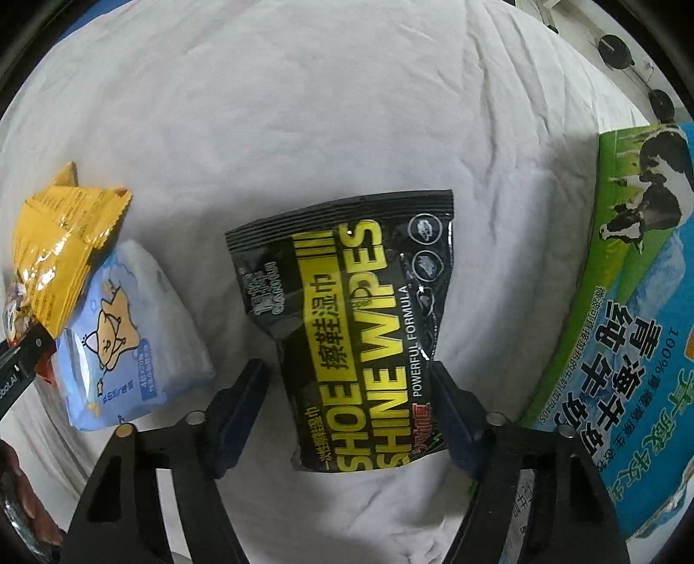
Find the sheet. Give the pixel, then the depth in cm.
<304, 109>, 9.5 cm

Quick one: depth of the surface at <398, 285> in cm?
about 8.8 cm

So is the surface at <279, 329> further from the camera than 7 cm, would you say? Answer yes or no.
yes

